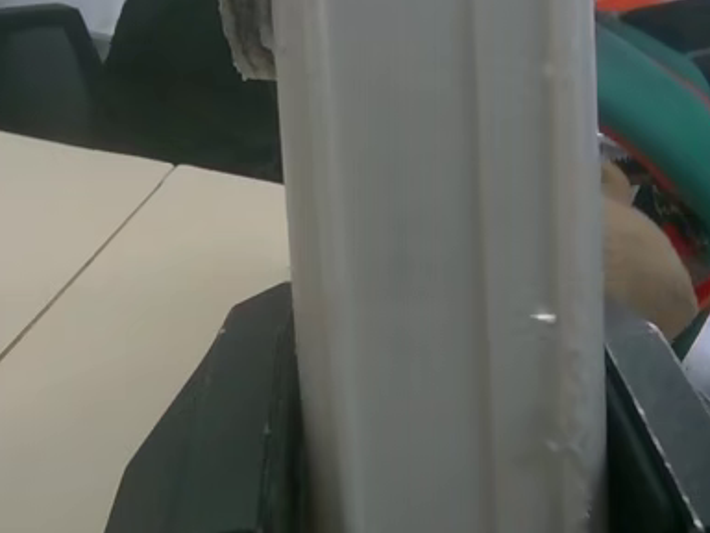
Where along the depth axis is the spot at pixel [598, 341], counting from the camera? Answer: 63 mm.
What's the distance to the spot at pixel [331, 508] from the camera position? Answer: 65 mm.
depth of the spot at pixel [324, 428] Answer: 64 mm.
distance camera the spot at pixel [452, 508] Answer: 63 mm.
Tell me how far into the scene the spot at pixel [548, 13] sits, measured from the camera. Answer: 60 mm.
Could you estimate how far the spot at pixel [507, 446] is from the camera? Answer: 62 mm.
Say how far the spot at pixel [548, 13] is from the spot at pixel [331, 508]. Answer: 46 mm.
